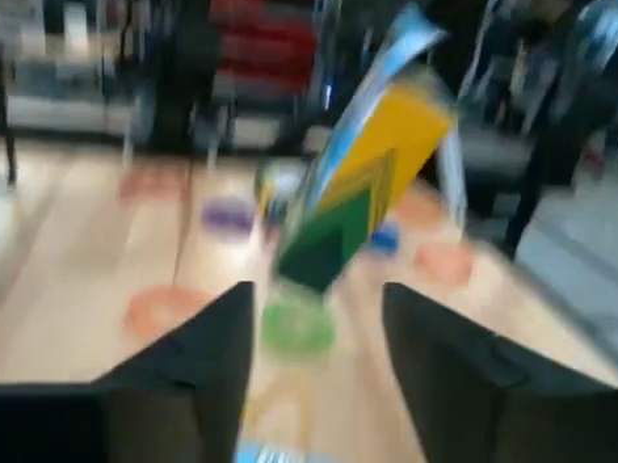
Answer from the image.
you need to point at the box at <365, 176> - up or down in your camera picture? up
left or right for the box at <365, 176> right
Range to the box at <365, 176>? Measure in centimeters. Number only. 16.2
